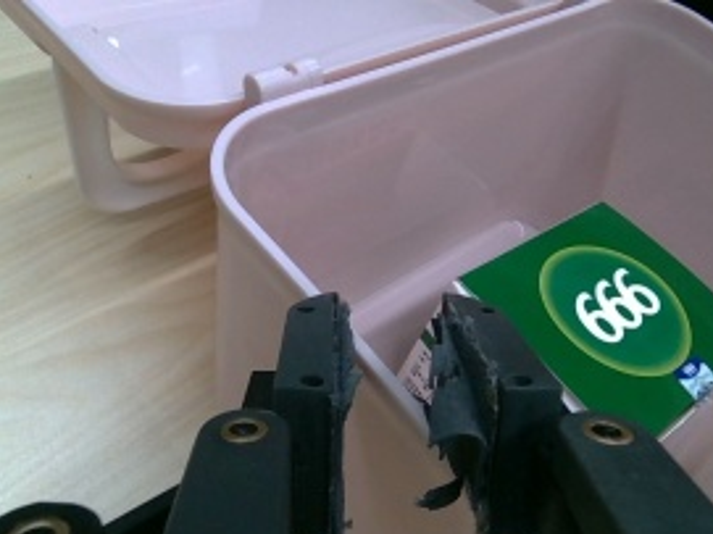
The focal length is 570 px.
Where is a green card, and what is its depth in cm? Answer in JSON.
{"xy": [630, 330], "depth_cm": 18.5}
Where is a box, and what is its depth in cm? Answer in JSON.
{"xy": [390, 174], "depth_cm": 20.0}
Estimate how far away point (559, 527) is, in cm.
7.2
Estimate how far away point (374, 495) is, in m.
0.125
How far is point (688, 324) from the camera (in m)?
0.192
